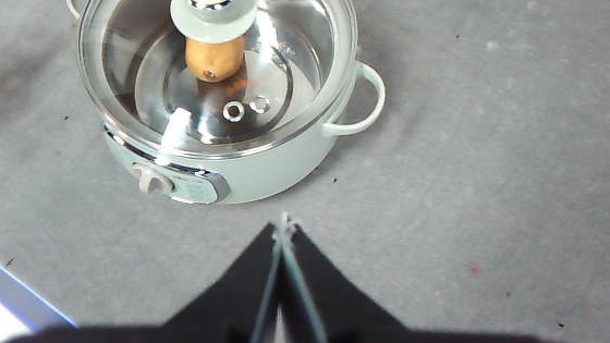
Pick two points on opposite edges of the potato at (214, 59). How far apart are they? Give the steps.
True size ≈ 5.3 cm
Edge pixels: (186, 61), (243, 58)
Apparent size = √((243 − 186)² + (61 − 58)²) = 57 px
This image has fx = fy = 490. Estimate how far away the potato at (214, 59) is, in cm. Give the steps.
Distance from the camera = focal length × true size / apparent size = 490 × 5.3 / 57 = 45.6 cm
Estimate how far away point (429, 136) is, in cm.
53.8
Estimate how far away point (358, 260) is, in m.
0.482
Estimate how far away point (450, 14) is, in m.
0.603
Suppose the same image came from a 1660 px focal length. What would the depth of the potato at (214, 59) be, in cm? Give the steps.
Distance from the camera = focal length × true size / apparent size = 1660 × 5.3 / 57 = 154.4 cm
